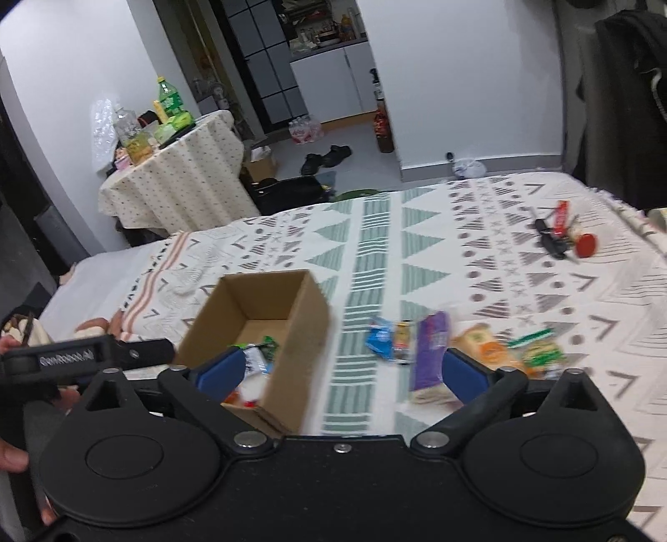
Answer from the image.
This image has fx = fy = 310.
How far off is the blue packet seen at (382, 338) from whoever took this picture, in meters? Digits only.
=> 0.381
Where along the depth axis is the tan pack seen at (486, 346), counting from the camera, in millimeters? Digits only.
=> 326
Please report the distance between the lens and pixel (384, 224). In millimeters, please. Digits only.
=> 606
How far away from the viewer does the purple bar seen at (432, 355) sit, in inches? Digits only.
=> 13.2
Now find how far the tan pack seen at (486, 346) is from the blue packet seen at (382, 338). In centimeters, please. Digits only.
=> 12.9
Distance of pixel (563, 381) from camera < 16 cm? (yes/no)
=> yes
